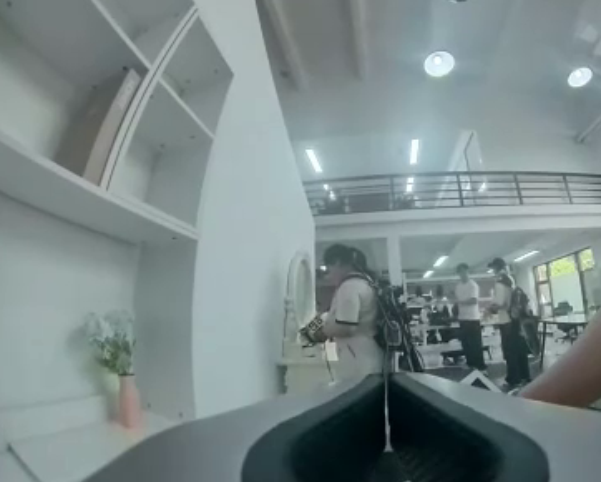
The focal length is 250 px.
The distance from the camera to the spot at 332,45 is 4.81 m.
The distance from the camera to the spot at 478,147 is 4.60 m.
The distance from the camera to the spot at 294,132 is 5.92 m.
The distance from the camera to the spot at 239,339 is 1.21 m.
The distance from the camera to the spot at 543,107 is 4.03 m.
The distance from the camera to the spot at 557,63 is 3.07 m.
